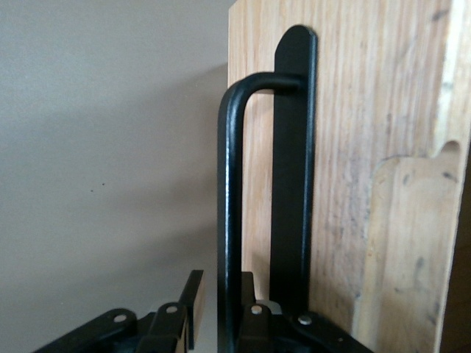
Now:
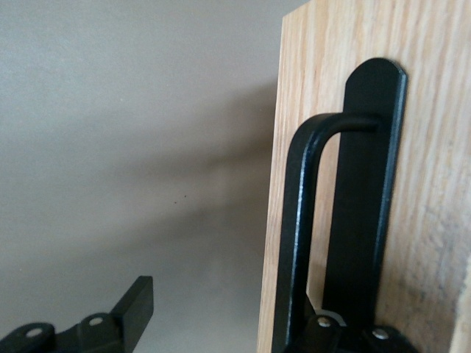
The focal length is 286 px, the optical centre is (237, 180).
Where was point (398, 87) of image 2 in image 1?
moved
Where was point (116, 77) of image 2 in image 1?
[18, 50]
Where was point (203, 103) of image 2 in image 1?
[122, 84]
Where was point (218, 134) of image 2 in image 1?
[140, 117]
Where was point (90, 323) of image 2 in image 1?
on the gripper
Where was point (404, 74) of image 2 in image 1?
moved
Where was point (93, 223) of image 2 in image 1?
out of view
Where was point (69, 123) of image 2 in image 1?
out of view
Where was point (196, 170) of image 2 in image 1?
[116, 156]
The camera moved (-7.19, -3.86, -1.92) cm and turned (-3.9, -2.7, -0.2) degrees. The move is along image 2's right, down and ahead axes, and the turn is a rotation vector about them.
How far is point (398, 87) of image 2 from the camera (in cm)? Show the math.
Same point in image 1: it moved, so can't triangulate
Depth by eye: about 10.8 cm
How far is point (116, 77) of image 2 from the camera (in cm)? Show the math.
Same point in image 1: (18, 50)
Lens distortion: small
With the camera's turn undone = (18, 50) rotated by (3.9, 2.7, 0.2) degrees = (32, 30)
Disparity in x = 32 - 116 = -84 px
Pixels from centre = 32 - 237 = -205 px
Depth = (focal length * move right - pixels from centre * move ahead) / disparity = (286 * (-7.19) - (-205) * (-1.92)) / (-84) = (-2056.34 - 393.6) / (-84) = -2449.94 / (-84) = 29.2 cm
